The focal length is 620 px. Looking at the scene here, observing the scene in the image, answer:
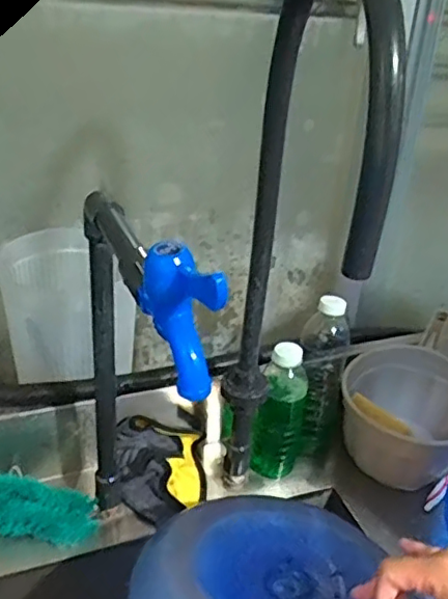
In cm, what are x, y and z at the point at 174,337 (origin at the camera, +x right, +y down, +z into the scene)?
(-2.8, 2.2, 35.7)

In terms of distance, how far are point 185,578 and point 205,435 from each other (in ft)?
1.056

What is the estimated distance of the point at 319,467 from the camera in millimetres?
750

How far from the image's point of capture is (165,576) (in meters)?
0.490

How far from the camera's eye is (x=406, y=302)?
99.0 centimetres

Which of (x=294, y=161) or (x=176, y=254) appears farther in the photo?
(x=294, y=161)

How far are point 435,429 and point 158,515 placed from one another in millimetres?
384

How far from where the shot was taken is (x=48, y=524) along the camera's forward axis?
2.119 feet

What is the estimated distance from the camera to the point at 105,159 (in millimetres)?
720

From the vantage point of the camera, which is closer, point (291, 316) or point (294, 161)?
point (294, 161)

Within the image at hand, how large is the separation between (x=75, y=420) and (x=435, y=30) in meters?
0.647

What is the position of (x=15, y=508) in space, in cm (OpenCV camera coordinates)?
(-21.3, 21.3, 64.1)

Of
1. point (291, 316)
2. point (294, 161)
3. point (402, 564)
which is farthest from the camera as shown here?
point (291, 316)

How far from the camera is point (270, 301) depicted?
2.948ft

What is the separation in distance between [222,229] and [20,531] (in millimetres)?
428

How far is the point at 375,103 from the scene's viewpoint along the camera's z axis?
34.9cm

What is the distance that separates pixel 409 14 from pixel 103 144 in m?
0.402

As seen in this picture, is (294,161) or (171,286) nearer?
(171,286)

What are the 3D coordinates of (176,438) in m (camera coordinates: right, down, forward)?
(-0.057, 0.170, 0.756)

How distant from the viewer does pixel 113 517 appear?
697 mm

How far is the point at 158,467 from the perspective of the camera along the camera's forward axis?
711 mm

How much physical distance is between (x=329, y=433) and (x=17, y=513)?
0.364 metres

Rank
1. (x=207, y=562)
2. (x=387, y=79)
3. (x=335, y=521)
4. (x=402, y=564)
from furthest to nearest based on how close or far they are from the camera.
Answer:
(x=335, y=521) → (x=207, y=562) → (x=402, y=564) → (x=387, y=79)
